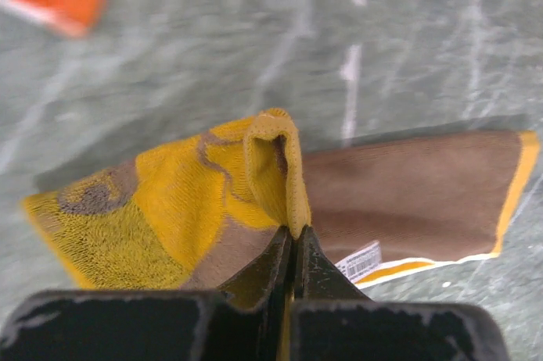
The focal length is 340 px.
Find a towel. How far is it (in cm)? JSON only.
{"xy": [160, 224], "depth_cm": 19.4}
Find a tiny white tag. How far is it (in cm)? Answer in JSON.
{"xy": [361, 263], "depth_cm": 25.4}
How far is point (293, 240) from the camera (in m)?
0.121
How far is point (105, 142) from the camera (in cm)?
17.9
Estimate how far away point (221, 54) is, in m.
0.178
